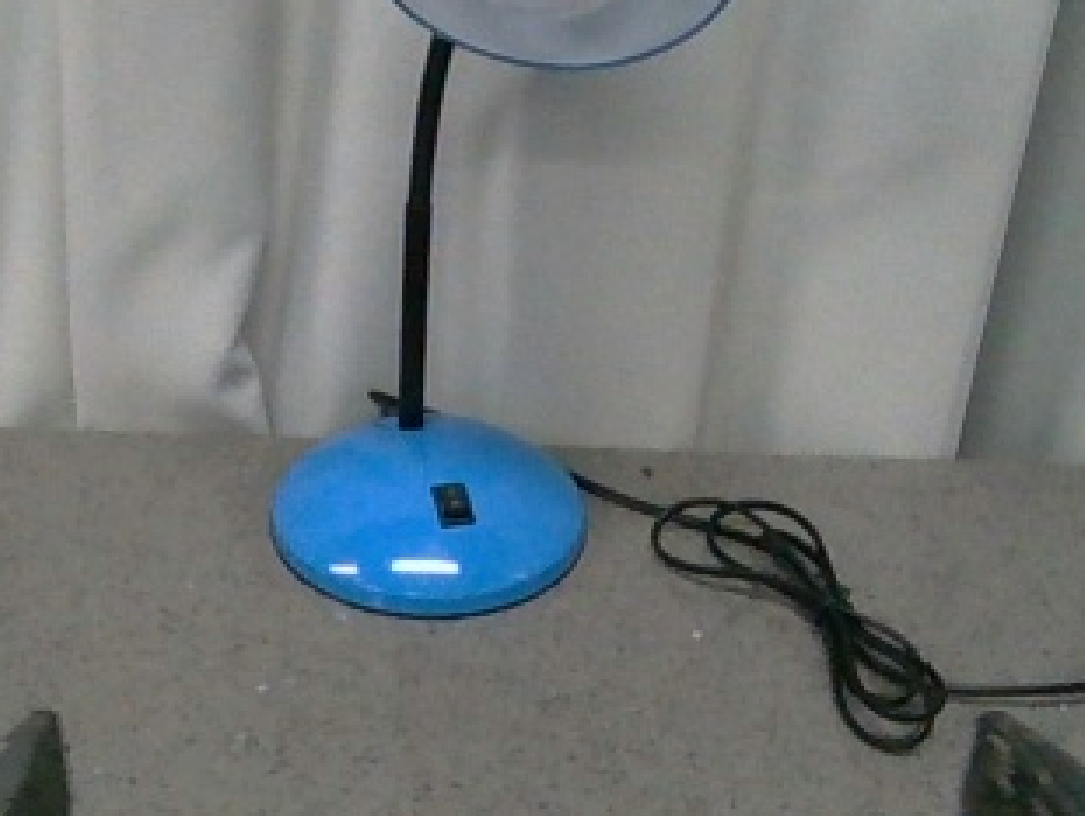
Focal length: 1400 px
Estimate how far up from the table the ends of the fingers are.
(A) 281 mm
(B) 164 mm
A
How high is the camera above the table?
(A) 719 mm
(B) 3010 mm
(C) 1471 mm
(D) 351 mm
D
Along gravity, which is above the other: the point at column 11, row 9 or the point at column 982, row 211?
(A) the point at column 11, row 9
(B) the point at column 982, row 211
A
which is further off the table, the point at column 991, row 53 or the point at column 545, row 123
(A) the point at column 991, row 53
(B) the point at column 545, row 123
A
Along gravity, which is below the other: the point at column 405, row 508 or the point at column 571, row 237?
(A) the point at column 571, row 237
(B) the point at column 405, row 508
B
